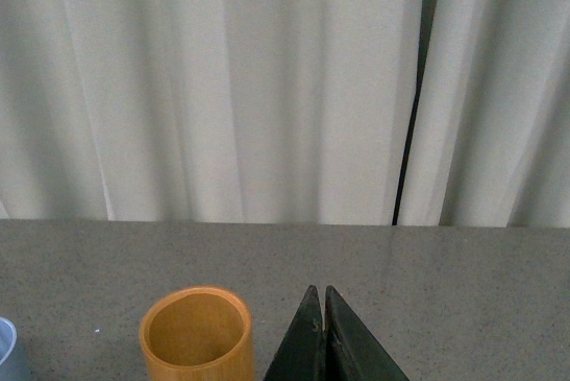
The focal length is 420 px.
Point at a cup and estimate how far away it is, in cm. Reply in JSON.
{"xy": [195, 334], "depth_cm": 33.8}
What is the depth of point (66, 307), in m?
0.488
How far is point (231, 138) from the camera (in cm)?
57.8
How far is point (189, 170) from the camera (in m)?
0.632
